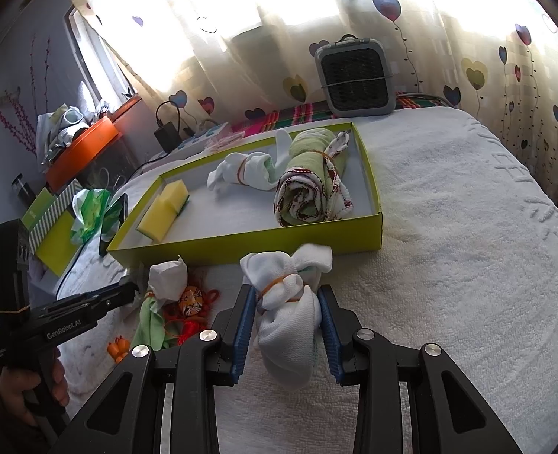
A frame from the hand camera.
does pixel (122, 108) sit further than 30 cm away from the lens yep
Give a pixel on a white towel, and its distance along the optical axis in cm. (452, 244), 12.4 cm
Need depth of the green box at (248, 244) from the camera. 15.5 cm
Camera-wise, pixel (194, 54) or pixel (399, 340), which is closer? pixel (399, 340)
